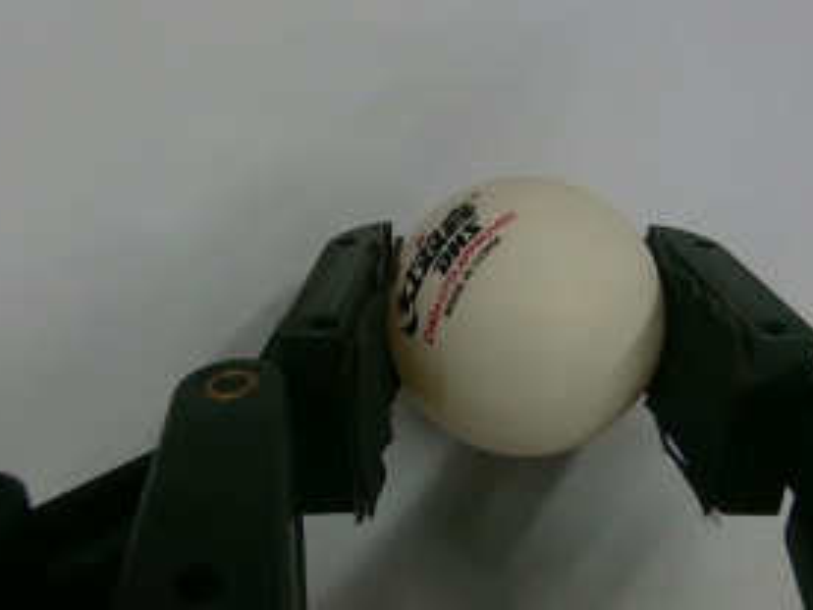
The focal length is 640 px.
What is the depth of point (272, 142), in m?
0.13
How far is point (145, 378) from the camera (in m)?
0.11
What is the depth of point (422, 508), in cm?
10.8
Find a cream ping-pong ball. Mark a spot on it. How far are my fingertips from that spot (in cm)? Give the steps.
Where the fingertips would meet: at (514, 299), depth: about 11.4 cm
Cream ping-pong ball: at (525, 296), depth: about 6.8 cm
Forward = object depth - fingertip depth = 6.8 - 11.4 = -4.6 cm
Right of the fingertips: about -0.3 cm
Down from the fingertips: about -0.3 cm
Total distance = sqrt(forward^2 + right^2 + down^2) = sqrt((-4.6)^2 + (-0.3)^2 + (-0.3)^2) = 4.6 cm
